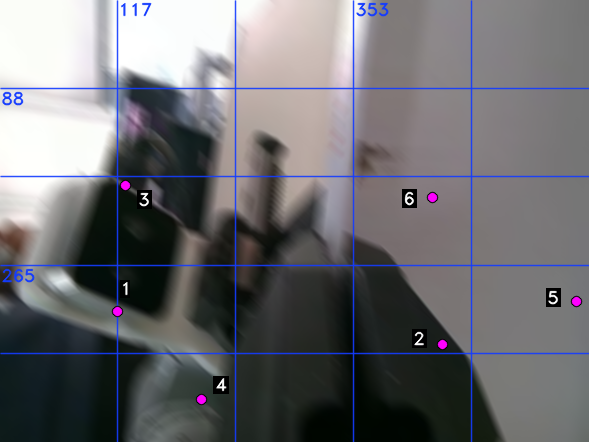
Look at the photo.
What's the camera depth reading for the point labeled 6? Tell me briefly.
Estimated at 13.7cm.

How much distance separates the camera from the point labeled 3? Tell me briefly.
Approximately 17.0cm.

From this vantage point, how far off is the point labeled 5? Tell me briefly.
15.9cm.

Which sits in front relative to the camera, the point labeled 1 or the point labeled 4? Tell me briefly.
That's the point labeled 1.

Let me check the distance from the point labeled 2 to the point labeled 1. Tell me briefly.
I'd say 12.5cm.

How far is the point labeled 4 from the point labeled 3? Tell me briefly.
My estimate is 12.4cm.

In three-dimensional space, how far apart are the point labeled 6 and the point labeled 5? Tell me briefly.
About 6.6cm.

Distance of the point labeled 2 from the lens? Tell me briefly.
6.7cm or so.

